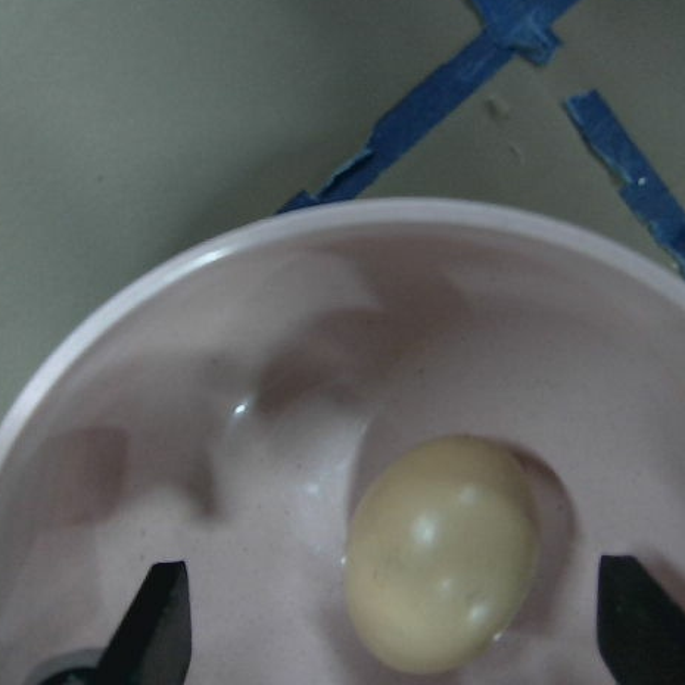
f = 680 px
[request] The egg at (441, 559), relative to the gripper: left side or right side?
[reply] right
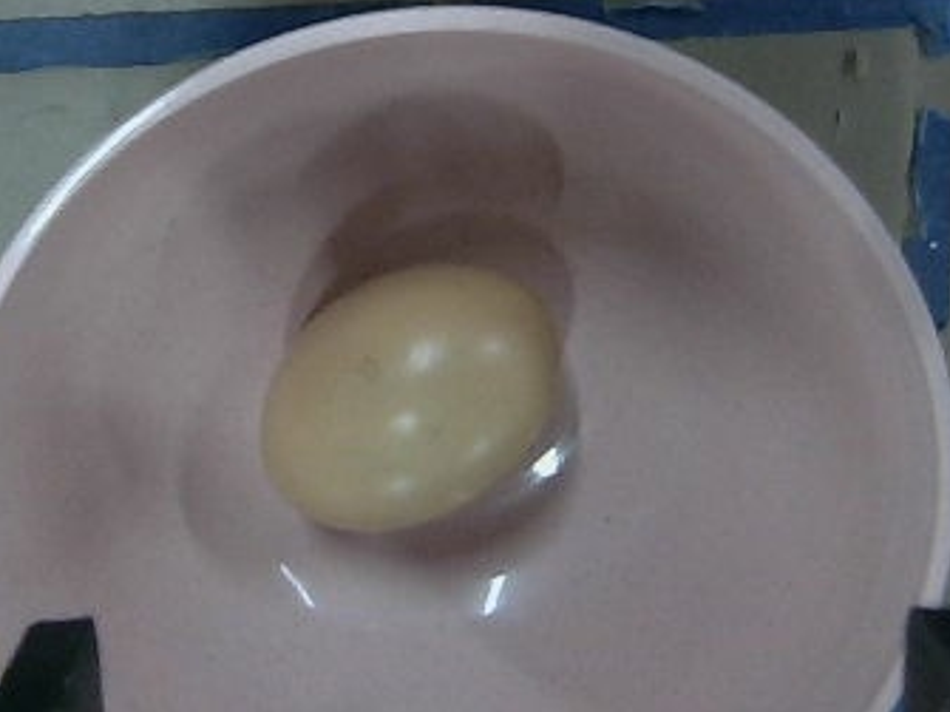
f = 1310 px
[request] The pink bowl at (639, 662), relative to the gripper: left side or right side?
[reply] right
